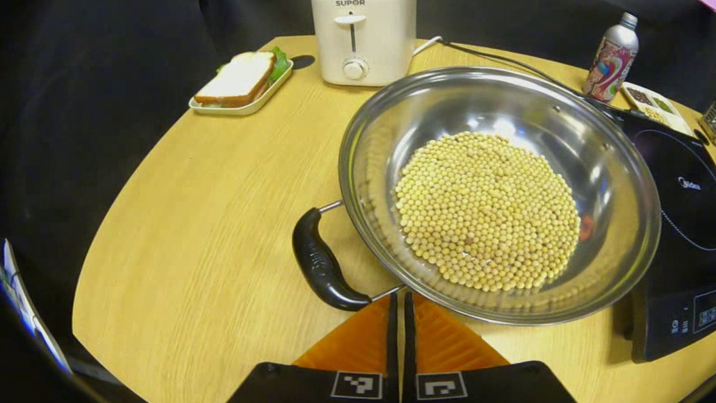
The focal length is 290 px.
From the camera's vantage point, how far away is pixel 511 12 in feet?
1.389

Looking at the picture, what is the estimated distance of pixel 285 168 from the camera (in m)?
0.288

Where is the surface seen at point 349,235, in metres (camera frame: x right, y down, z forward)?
(-0.008, 0.033, 0.238)

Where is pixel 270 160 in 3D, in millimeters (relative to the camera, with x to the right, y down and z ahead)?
(-97, -48, 298)

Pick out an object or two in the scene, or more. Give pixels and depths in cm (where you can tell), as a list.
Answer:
- sandwich plate (239, 97): 32.6 cm
- wooden table (197, 270): 22.9 cm
- bottle (612, 59): 23.8 cm
- induction cooktop (690, 226)
- toaster (362, 28): 27.8 cm
- small tray (653, 110)

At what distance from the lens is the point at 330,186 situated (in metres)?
0.270

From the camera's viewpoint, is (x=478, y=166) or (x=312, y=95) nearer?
(x=478, y=166)

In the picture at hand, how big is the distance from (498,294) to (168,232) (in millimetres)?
314

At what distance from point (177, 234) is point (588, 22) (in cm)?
84.7

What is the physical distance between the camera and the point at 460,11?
0.451 meters

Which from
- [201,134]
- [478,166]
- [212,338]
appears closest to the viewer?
[212,338]

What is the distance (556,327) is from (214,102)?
0.477m

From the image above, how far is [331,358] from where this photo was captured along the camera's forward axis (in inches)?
3.72

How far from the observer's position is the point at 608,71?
25.7 centimetres

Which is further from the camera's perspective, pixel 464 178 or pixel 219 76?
pixel 219 76

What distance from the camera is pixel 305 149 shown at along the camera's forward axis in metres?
0.302

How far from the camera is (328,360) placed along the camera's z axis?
93 mm

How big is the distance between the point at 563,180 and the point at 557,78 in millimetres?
287
